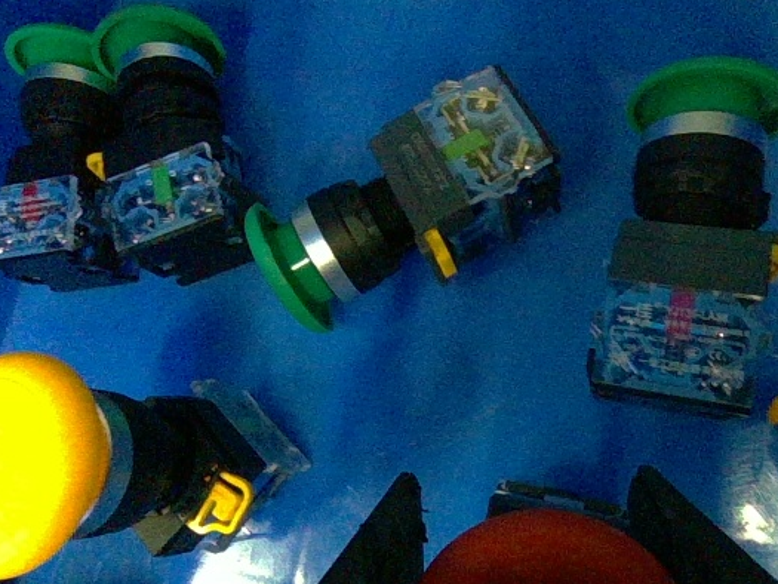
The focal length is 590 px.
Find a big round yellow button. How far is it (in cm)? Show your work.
Position in the image: (48, 429)
Edges: (51, 357), (51, 556)
Apparent size = 556 - 357 = 199 px
True size ~ 3.3 cm
Depth = focal length * true size / apparent size = 590 * 3.3 / 199 = 9.8 cm
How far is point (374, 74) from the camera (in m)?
0.19
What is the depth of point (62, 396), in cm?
9.8
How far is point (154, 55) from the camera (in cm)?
17.1
